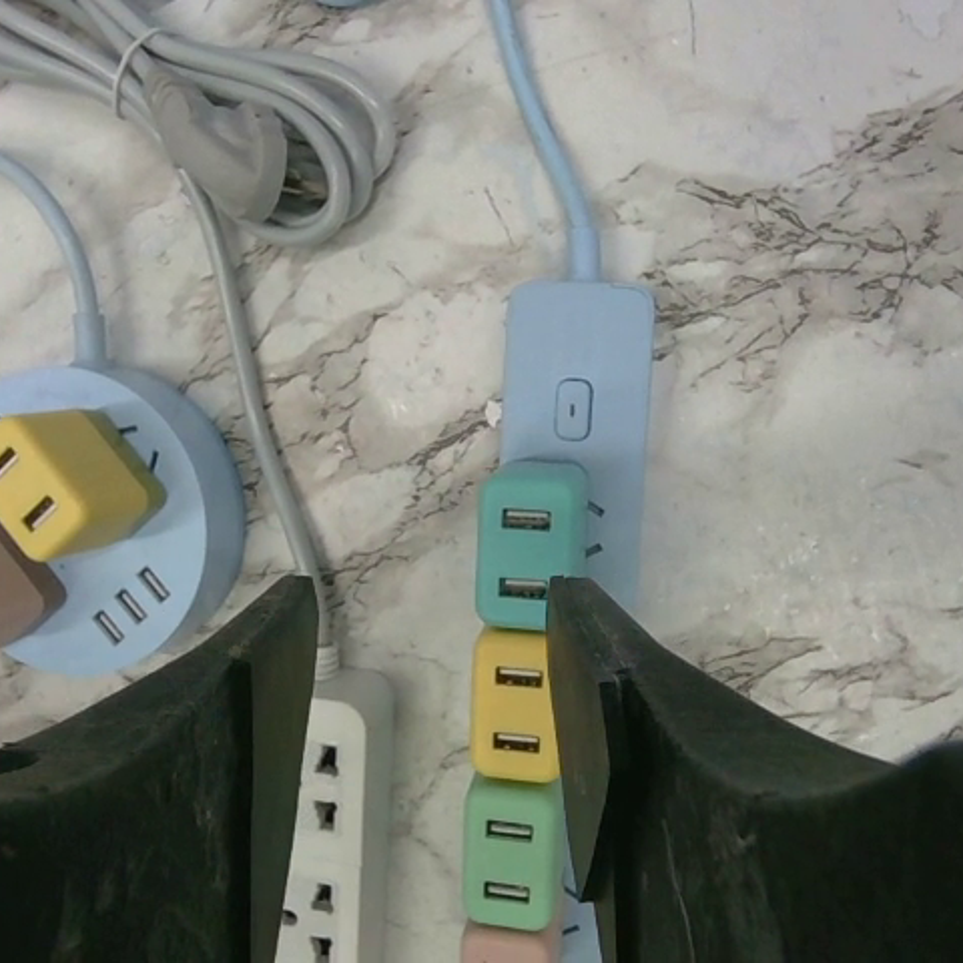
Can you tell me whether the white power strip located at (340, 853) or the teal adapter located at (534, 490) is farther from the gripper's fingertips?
white power strip
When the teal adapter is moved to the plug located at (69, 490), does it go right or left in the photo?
left
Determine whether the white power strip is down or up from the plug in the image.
down
